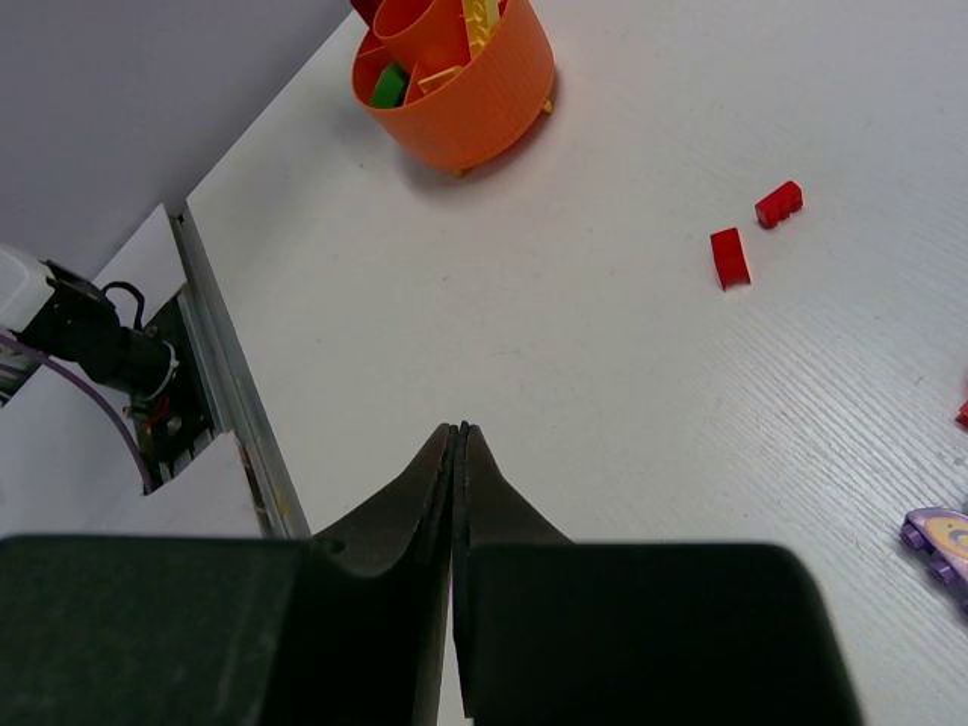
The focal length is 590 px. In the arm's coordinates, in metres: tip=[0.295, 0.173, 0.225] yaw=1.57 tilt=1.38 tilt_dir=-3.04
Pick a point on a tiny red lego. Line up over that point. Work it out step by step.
Tiny red lego: pixel (778, 204)
Going straight down, the gripper lands at: (666, 560)
Error right in the image ≈ 0.095 m
Error up in the image ≈ 0.188 m
Image right, in the arm's axes = (cos(yaw), sin(yaw)) = (cos(1.57), sin(1.57)) = (0.001, 1.000)
Image up, in the arm's axes = (-sin(yaw), cos(yaw)) = (-1.000, 0.001)
Move = error right × image right + error up × image up = 0.095 × (0.001, 1.000) + 0.188 × (-1.000, 0.001) = (-0.188, 0.095) m
Goal = tip + move = (0.295, 0.173) + (-0.188, 0.095) = (0.107, 0.268) m
Length of the move = √((-0.188)² + 0.095²) = 0.211 m
Lined up before moving (within 0.02 m)? 0.211 ≥ 0.02, so no
